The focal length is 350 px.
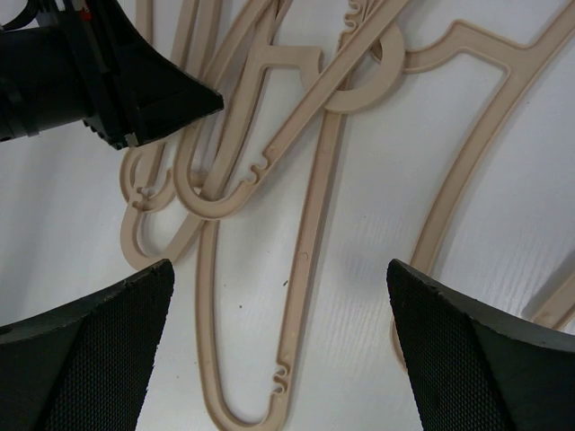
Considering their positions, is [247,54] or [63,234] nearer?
[247,54]

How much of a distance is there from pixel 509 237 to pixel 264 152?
184mm

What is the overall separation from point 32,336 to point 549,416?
3.93 inches

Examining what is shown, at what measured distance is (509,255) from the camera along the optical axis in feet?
0.733

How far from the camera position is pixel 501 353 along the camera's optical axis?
71 mm

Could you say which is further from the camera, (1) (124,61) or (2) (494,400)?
(1) (124,61)

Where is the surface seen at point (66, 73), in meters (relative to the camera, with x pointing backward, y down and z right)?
(-0.213, -0.089, -0.135)

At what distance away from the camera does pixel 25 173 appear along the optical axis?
441 mm

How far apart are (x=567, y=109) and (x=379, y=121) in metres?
0.115

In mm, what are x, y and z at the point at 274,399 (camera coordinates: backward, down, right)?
(-283, 146, -10)

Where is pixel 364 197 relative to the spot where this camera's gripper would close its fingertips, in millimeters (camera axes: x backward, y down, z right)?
(-115, -35, 61)

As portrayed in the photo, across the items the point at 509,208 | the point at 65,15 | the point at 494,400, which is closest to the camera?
the point at 494,400

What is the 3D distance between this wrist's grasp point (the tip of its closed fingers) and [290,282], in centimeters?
13.7

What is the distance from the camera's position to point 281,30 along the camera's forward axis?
30.2 centimetres

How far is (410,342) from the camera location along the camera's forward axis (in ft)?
0.402

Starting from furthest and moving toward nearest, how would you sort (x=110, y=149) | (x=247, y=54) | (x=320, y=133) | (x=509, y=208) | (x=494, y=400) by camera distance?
(x=110, y=149) > (x=247, y=54) > (x=320, y=133) > (x=509, y=208) > (x=494, y=400)

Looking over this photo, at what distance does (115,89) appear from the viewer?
0.227m

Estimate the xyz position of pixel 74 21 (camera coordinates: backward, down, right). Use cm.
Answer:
(-19.8, -11.2, -12.2)

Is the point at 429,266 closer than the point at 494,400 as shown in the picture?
No

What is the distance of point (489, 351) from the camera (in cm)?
7.6

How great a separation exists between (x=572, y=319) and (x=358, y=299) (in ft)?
0.422

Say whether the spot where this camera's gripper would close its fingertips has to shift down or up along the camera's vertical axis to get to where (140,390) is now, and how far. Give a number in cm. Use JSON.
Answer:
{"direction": "down", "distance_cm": 3.7}

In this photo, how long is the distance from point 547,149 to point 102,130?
11.41 inches

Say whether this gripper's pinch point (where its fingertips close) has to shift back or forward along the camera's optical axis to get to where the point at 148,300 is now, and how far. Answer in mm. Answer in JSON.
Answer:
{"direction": "back", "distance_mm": 27}

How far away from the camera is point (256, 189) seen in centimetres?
29.3

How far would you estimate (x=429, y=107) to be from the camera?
249mm

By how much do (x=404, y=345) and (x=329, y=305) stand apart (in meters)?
0.143
